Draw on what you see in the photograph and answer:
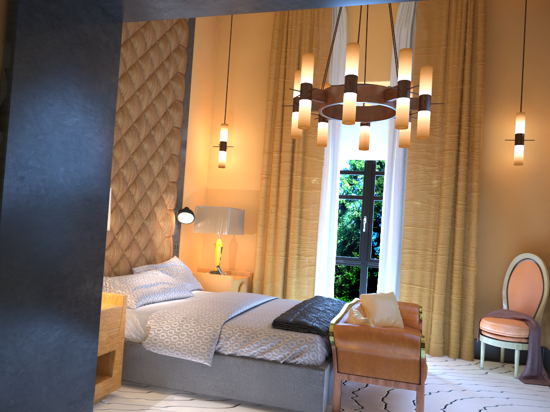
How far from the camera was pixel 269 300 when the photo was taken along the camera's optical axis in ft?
14.9

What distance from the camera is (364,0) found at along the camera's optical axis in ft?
6.01

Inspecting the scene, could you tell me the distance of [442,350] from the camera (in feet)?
16.3

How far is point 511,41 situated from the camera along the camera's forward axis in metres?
5.11

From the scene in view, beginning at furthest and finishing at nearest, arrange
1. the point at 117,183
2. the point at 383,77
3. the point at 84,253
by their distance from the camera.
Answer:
the point at 383,77 > the point at 117,183 > the point at 84,253

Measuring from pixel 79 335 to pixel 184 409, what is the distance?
1337 millimetres

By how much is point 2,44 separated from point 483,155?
4.73 metres

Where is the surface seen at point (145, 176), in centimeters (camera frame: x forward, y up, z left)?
(452, 37, 123)

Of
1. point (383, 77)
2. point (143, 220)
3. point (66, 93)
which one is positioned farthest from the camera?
point (383, 77)

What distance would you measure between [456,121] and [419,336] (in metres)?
2.83

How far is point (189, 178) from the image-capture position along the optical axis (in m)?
5.59

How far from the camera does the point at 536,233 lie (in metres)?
4.95

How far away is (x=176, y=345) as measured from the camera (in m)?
3.25

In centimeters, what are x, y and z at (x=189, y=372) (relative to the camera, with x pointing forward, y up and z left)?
(330, -108, 59)

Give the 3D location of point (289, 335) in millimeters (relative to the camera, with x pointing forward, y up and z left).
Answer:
(3169, -793, -95)

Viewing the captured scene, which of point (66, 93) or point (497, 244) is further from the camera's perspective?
point (497, 244)

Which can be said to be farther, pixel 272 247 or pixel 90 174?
pixel 272 247

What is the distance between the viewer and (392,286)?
5169 mm

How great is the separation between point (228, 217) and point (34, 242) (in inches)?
136

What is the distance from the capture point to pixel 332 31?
18.3 feet

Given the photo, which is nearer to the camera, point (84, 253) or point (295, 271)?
point (84, 253)

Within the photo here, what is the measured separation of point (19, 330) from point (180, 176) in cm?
366

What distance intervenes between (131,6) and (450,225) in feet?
13.0
